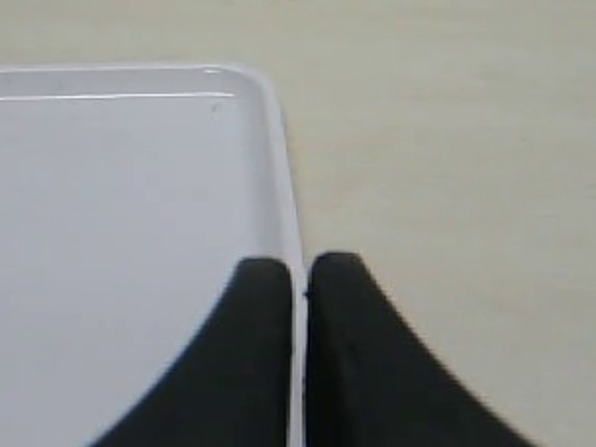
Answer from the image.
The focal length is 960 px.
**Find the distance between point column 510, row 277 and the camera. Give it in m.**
It's roughly 0.385 metres from the lens.

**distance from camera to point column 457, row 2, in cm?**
It's roughly 54.3 centimetres from the lens.

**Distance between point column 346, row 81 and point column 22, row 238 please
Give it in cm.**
Estimated: 17.9 centimetres.

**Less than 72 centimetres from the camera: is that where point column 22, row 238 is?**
Yep

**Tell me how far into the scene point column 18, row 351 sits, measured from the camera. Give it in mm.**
Close to 347 millimetres.

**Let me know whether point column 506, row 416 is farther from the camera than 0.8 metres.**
Nope

